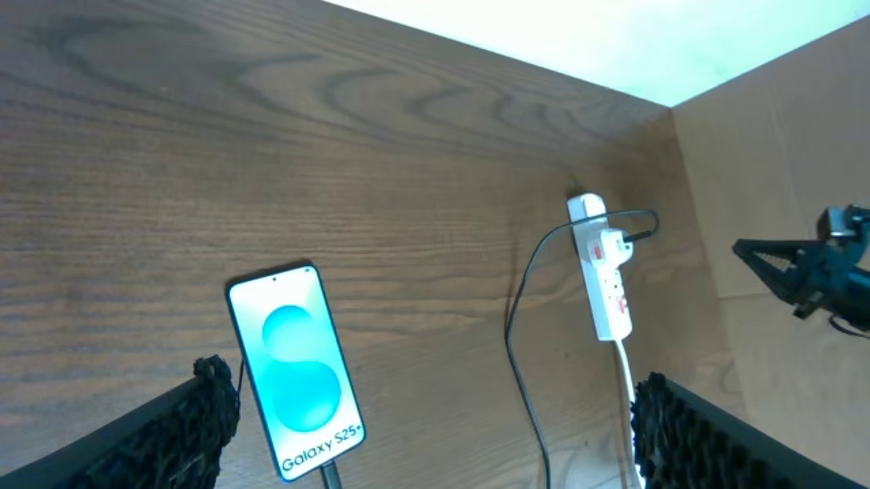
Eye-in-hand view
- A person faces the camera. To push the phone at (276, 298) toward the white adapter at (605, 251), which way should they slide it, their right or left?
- left
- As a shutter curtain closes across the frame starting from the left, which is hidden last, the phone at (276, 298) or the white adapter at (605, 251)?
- the white adapter
